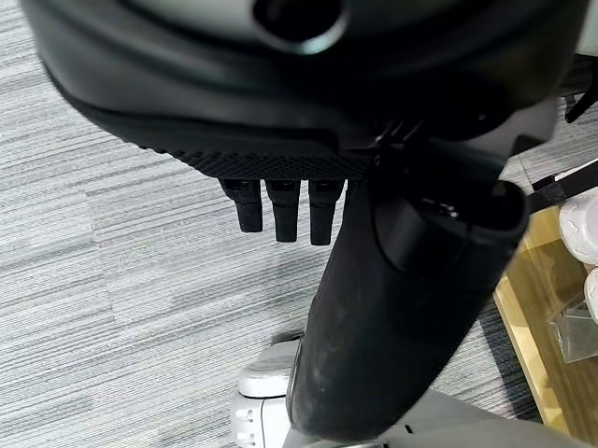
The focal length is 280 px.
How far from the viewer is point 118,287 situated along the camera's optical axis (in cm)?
51.9

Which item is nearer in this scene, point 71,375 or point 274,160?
point 274,160

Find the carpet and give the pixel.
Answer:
(111, 243)

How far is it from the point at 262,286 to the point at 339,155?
1.620 feet

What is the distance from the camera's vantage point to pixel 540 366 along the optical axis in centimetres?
46.9

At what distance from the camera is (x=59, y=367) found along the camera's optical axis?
495mm

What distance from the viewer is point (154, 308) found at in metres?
0.518

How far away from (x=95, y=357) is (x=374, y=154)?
2.085 ft

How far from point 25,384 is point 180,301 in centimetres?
29.8

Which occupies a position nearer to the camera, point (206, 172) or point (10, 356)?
point (206, 172)

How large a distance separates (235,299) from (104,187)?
33.1 cm

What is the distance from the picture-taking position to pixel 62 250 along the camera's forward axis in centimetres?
52.1

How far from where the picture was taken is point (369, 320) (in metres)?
0.067

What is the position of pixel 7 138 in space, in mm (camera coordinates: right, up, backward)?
(-597, 187, -544)

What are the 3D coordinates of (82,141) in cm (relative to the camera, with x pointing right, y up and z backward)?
(-44.8, 18.2, -55.3)

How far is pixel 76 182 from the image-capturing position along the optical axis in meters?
0.540

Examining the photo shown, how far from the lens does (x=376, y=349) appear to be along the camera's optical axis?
7.0 cm

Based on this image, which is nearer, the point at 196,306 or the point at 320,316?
the point at 320,316
